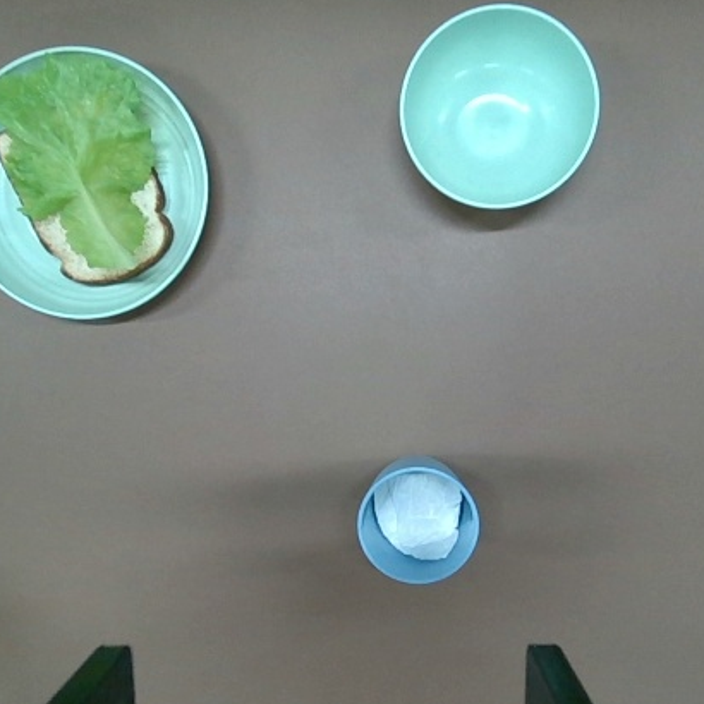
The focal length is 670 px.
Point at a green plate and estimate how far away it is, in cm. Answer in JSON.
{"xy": [4, 246], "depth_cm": 51.7}
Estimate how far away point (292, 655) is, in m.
0.561
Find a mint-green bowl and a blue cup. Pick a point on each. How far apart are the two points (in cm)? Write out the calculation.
Mint-green bowl: pixel (500, 86), depth ≈ 48.6 cm
Blue cup: pixel (400, 567), depth ≈ 47.0 cm
Difference across the image ≈ 35.6 cm
Depth difference = 48.6 − 47.0 = 1.6 cm
Straight-line distance = √(difference across the image² + depth difference²) = √(35.6² + 1.6²) = 35.6 cm
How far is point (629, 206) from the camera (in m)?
0.507
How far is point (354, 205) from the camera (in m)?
0.515
